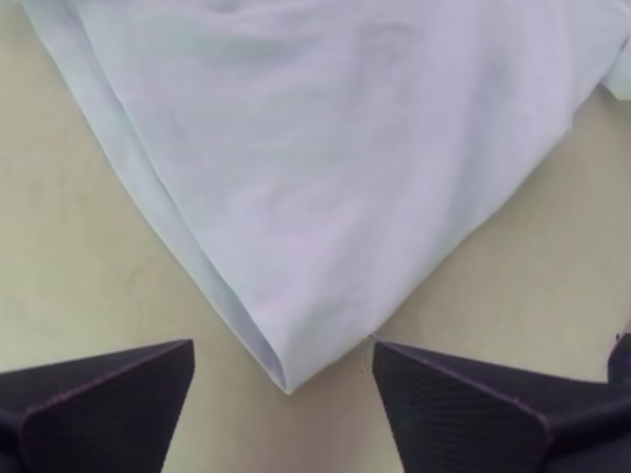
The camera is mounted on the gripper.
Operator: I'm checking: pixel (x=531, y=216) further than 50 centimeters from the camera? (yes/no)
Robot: no
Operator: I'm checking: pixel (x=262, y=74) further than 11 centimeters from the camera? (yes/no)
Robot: yes
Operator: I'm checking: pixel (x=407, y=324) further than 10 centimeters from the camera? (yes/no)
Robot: yes
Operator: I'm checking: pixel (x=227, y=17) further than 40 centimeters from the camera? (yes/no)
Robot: no
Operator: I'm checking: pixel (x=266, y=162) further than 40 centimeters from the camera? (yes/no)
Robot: no
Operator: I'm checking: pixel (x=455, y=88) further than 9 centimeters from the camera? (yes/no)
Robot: yes
